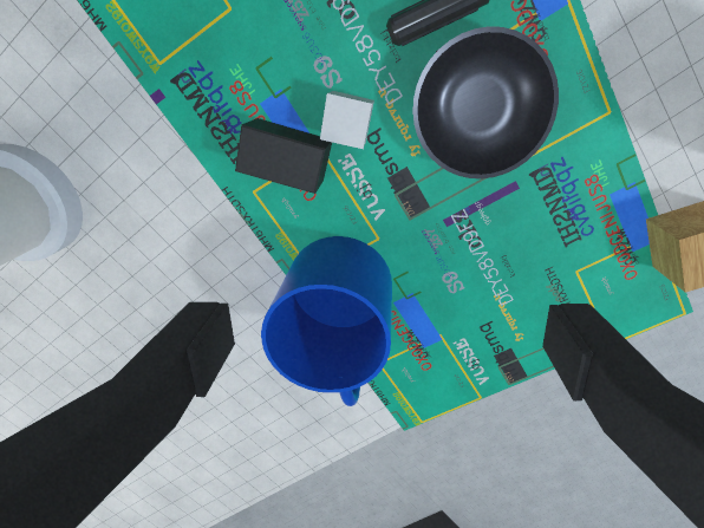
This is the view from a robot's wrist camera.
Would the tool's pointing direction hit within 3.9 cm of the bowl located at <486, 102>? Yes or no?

no

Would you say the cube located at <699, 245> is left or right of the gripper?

right

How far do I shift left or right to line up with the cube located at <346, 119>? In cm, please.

left by 2.7 cm

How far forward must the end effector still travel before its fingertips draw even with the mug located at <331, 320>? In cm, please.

approximately 23.9 cm

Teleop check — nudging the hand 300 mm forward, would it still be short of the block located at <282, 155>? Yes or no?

no

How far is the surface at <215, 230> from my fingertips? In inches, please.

approximately 11.4 in

